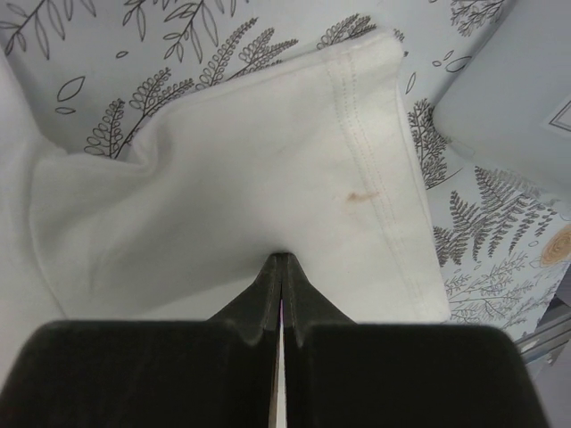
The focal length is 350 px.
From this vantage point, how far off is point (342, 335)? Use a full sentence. The distance between the lens and point (342, 335) is 3.3 cm.
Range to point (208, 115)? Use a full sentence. The camera sees point (208, 115) at a depth of 10.7 cm.
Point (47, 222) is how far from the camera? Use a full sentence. The camera is separated from point (47, 222) by 10.5 cm.
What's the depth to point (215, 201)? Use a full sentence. The distance between the lens and point (215, 201) is 12.5 cm.
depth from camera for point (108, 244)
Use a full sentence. Seen from the camera, point (108, 244) lies at a depth of 11.8 cm.
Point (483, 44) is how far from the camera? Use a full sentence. Point (483, 44) has a depth from the camera of 13.0 cm.
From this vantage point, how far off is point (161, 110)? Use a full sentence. Point (161, 110) sits 10.2 cm from the camera.
